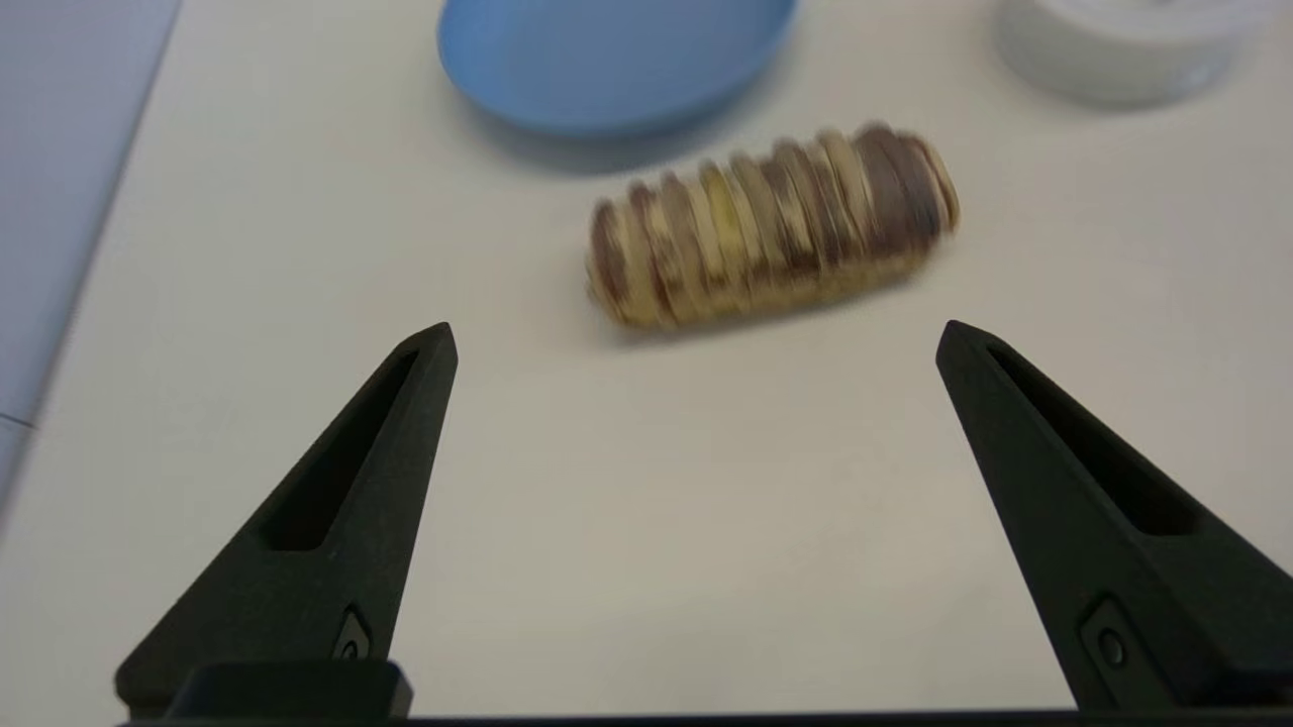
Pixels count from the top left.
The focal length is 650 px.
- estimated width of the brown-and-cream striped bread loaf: 6.6 centimetres.
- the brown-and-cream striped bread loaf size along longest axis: 14.8 centimetres.
